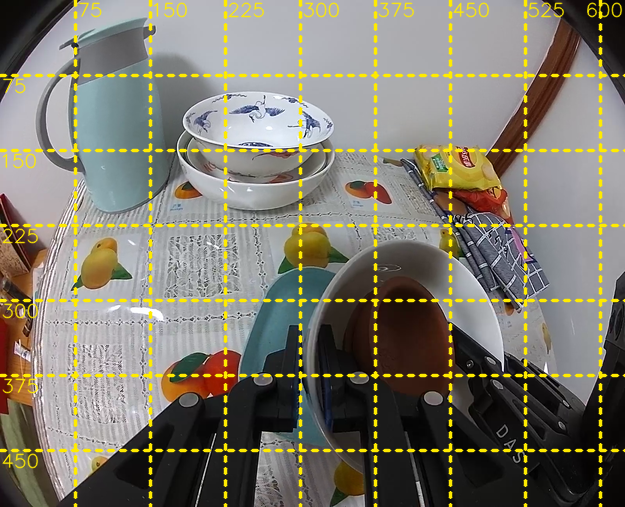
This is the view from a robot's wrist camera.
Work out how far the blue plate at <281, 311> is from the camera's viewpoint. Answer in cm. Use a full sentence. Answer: The distance from the camera to the blue plate at <281, 311> is 19.4cm.
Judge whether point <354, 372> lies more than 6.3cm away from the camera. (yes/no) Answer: Yes
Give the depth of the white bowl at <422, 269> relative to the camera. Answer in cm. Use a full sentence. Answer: The camera is separated from the white bowl at <422, 269> by 13.1cm.
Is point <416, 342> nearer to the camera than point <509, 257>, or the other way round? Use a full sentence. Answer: When point <509, 257> and point <416, 342> are compared by distance to the camera, the closer is point <416, 342>.
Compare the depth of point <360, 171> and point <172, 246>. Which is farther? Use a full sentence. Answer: Between point <172, 246> and point <360, 171>, the one that lies farther from the camera is point <360, 171>.
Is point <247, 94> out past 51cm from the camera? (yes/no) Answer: No
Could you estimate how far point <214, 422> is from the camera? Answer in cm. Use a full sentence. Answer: The depth of point <214, 422> is 6.3cm.
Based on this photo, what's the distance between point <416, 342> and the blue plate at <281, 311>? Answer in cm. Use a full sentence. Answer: The 3D distance between point <416, 342> and the blue plate at <281, 311> comes to 10.8cm.
